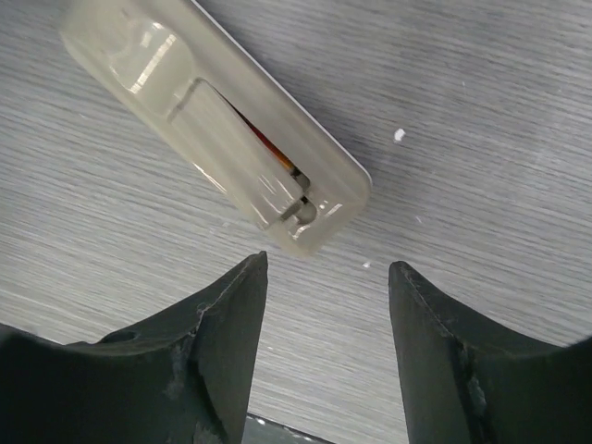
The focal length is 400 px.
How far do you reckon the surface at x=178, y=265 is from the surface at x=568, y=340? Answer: Estimated: 7.7 in.
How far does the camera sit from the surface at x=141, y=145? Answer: 7.5 in.
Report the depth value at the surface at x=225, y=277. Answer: Its depth is about 4.9 in.
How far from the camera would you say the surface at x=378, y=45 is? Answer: I'd estimate 5.8 in.
